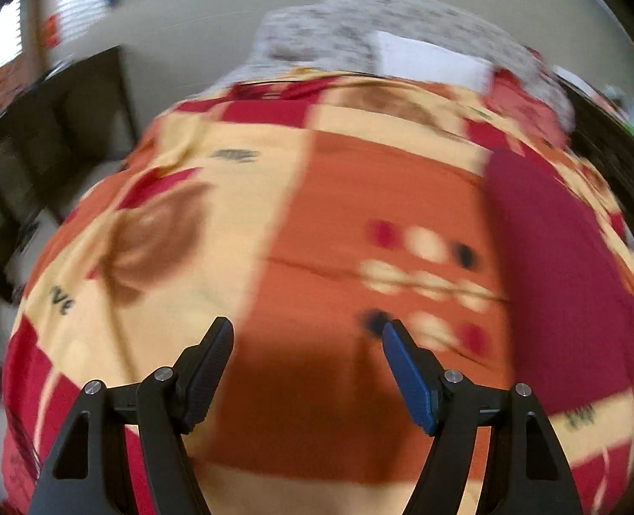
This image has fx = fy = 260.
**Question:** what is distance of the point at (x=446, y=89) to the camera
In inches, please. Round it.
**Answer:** 17 inches.

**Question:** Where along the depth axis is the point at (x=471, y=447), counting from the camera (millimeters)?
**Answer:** 45 millimeters.

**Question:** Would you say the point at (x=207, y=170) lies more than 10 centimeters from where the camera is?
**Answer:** Yes.

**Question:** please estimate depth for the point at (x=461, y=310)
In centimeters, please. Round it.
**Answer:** 18 centimeters.

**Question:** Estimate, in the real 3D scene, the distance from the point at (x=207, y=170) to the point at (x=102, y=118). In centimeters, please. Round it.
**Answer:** 178 centimeters.

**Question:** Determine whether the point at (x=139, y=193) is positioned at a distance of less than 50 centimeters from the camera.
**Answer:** Yes.

